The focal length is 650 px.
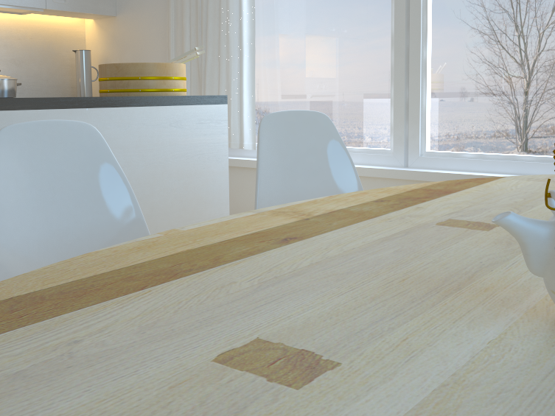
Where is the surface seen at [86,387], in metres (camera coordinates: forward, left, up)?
(0.50, 0.15, -0.14)

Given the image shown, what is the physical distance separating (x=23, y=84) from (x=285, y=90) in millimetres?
1993

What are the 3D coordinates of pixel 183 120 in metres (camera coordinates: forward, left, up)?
(2.64, 0.38, 0.36)

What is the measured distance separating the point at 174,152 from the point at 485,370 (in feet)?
7.19

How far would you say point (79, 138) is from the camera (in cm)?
143

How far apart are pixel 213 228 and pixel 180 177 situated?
5.27ft

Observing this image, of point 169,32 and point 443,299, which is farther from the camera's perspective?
point 169,32

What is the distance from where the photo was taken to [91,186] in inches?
56.6

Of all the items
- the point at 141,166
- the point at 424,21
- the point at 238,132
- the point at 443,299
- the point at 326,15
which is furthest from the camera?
the point at 238,132

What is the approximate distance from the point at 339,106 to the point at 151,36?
1.58 m

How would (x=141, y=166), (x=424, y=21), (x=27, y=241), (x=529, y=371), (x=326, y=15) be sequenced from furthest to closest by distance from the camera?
(x=326, y=15)
(x=424, y=21)
(x=141, y=166)
(x=27, y=241)
(x=529, y=371)

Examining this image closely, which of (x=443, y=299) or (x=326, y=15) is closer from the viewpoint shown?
(x=443, y=299)

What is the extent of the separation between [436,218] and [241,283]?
512mm

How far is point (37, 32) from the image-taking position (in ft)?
15.3

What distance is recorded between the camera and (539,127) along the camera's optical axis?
10.3ft

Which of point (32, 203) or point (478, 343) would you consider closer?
point (478, 343)

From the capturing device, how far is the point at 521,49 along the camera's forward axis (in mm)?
3144

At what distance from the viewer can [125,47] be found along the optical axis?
4.72m

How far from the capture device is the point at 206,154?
2767mm

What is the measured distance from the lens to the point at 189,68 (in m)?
4.25

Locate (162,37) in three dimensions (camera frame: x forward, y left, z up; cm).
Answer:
(447, 81, 119)

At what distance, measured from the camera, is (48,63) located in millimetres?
4754

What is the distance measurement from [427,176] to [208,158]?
1.22m
